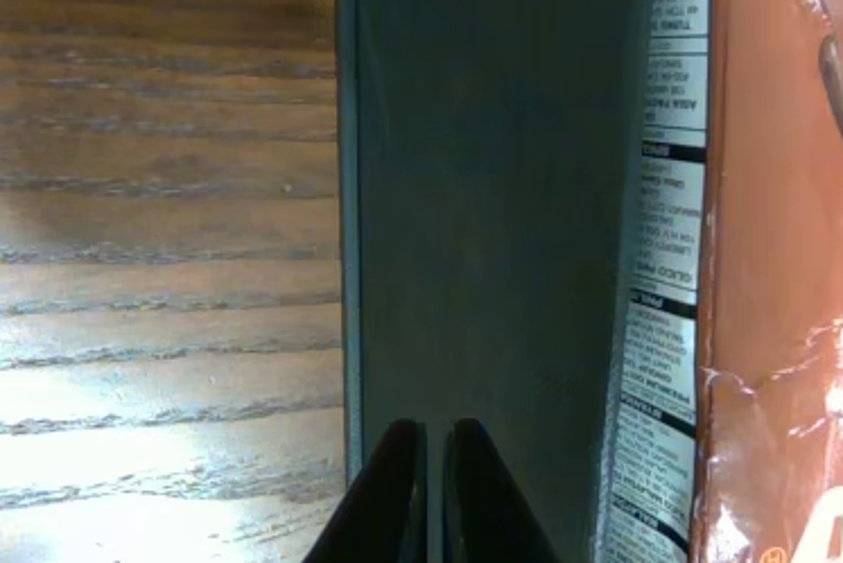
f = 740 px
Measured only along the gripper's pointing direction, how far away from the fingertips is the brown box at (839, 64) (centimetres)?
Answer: 0.7 cm or so.
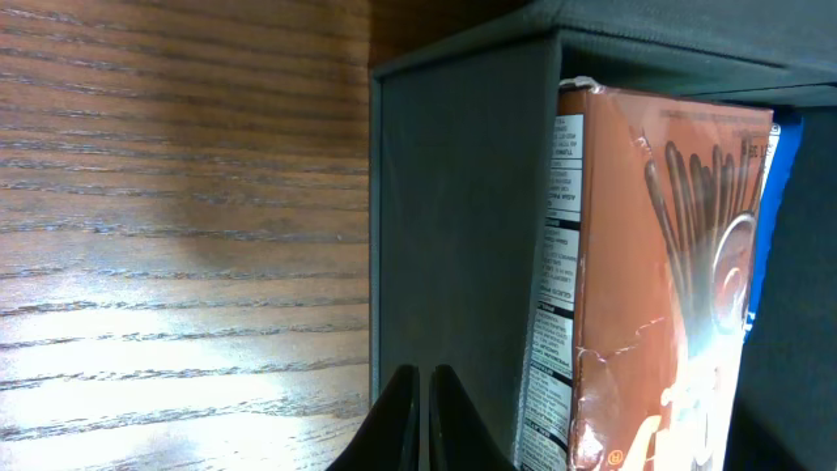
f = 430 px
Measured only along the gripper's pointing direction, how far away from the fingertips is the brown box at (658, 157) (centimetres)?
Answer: 0.8 cm or so.
